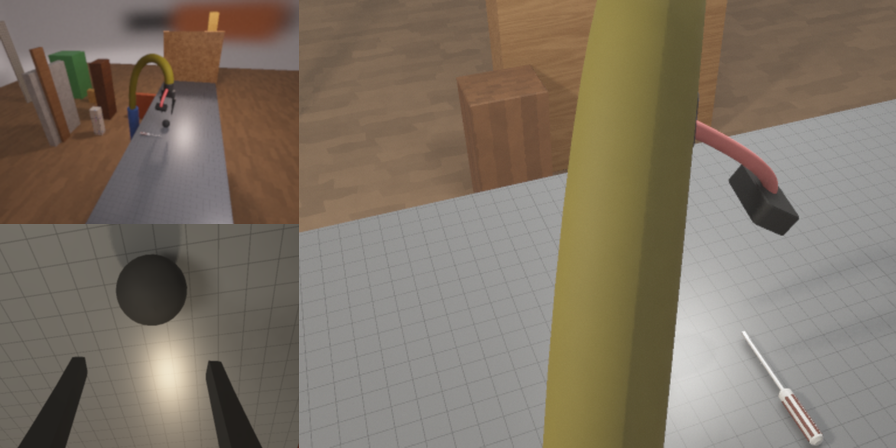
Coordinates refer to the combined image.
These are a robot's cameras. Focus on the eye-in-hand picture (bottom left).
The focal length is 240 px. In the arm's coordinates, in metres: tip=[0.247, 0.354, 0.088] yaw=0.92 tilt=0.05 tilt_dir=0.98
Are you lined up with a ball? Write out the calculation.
Ball: pixel (151, 290)
Where the gripper would land: (145, 307)
Offset right in the image ≈ 0.004 m
Offset up in the image ≈ 0.011 m
Image right, in the arm's axes = (cos(yaw), sin(yaw)) = (cos(0.92), sin(0.92)) = (0.606, 0.796)
Image up, in the arm's axes = (-sin(yaw), cos(yaw)) = (-0.796, 0.606)
Move = offset right · image right + offset up · image up = 0.004 · (0.606, 0.796) + 0.011 · (-0.796, 0.606) = (-0.006, 0.010) m
New position = tip + move = (0.247, 0.354) + (-0.006, 0.010) = (0.241, 0.364) m
Length of the move = √((-0.006)² + 0.010²) = 0.012 m
Lined up (within 0.02 m)? 0.012 < 0.02, so yes
